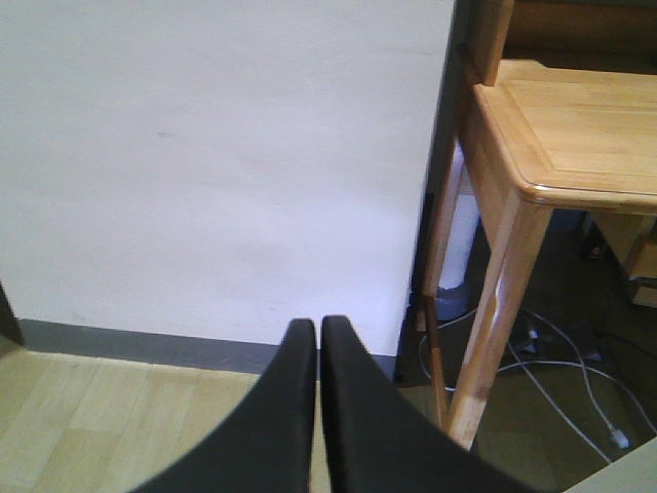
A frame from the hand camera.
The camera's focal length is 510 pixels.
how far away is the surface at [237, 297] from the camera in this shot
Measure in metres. 1.099 metres
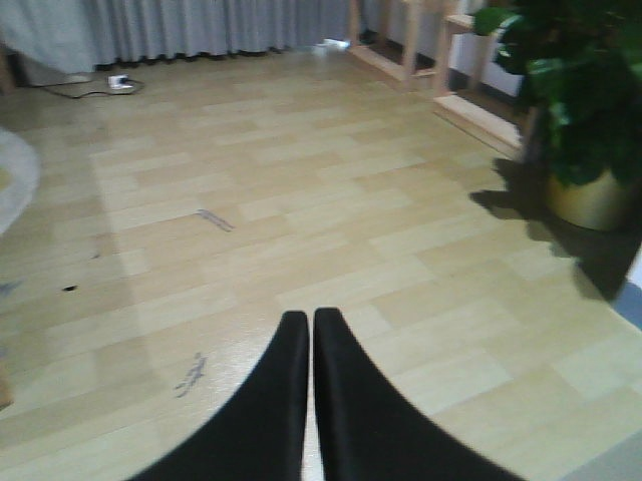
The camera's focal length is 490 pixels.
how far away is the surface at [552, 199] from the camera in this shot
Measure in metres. 1.867 metres
